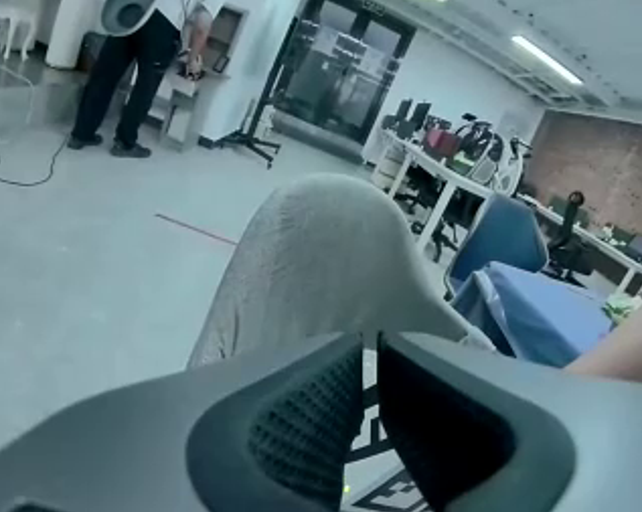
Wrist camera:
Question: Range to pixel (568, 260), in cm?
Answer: 299.6 cm

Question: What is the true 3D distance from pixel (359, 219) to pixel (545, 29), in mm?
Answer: 4470 mm

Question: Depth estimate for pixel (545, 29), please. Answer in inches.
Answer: 100.5 in

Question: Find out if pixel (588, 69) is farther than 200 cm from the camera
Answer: Yes

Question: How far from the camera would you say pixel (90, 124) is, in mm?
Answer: 1837 mm

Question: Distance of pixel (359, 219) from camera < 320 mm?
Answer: No

